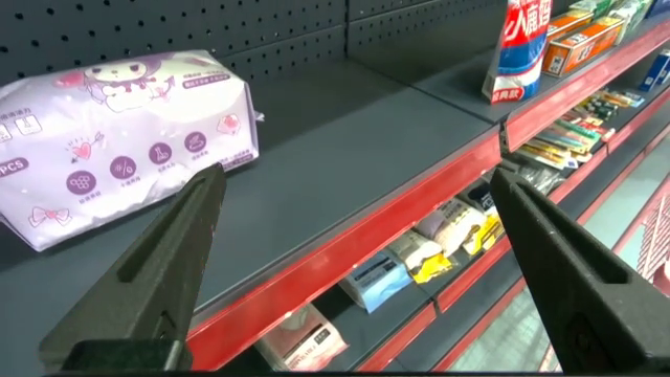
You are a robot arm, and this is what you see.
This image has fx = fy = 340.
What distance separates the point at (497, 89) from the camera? 0.452 metres or so.
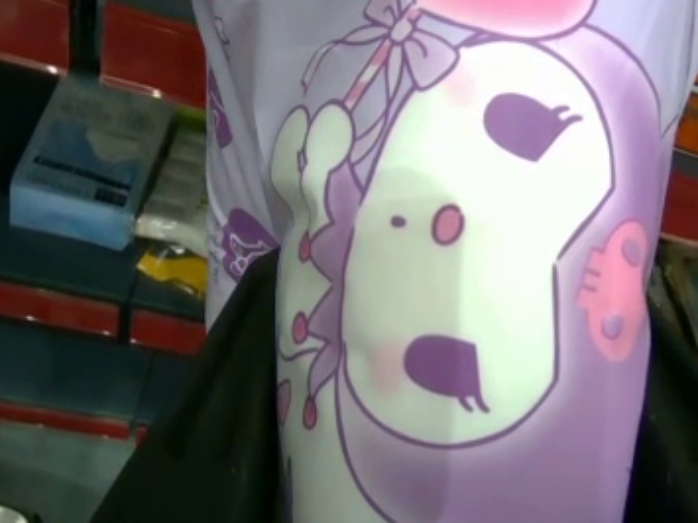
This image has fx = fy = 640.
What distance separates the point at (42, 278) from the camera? 0.679 metres or so.
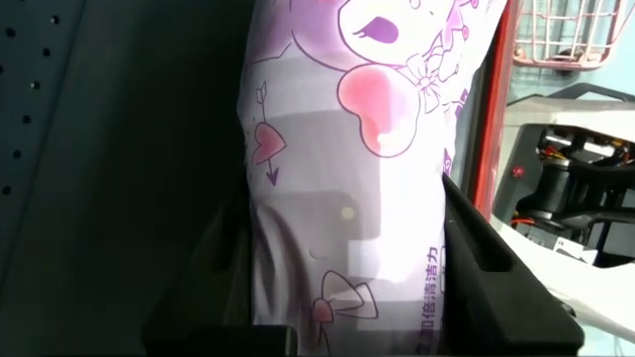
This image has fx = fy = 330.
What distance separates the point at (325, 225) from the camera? 0.099 metres or so.
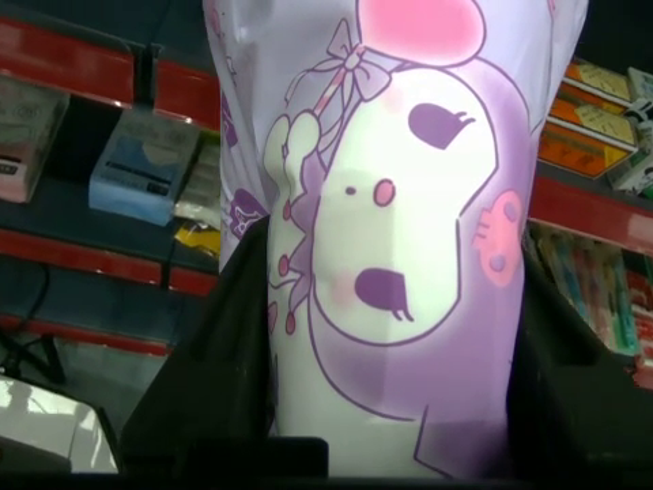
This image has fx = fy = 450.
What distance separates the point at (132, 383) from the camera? 1.070 metres or so.
